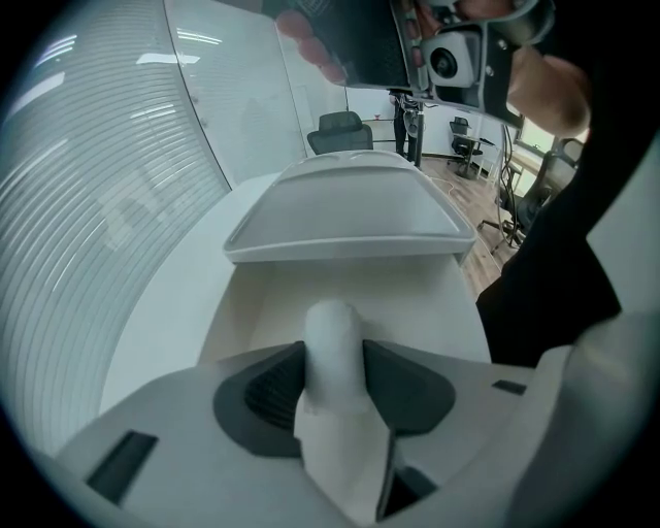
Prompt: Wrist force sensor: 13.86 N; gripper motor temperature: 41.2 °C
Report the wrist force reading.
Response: 13.86 N

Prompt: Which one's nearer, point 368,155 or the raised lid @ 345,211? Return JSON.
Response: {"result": "raised lid @ 345,211"}

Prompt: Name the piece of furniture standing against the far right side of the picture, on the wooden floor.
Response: It is an office chair.

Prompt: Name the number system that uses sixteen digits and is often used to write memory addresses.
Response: Hexadecimal

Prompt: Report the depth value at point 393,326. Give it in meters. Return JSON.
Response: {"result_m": 0.143}

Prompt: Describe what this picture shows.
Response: A gripper with dark pads holds a white, rounded object in front of an open white container in an office, while a person's hand holds a device with a camera above.

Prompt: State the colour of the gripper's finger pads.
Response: The finger pads are dark grey.

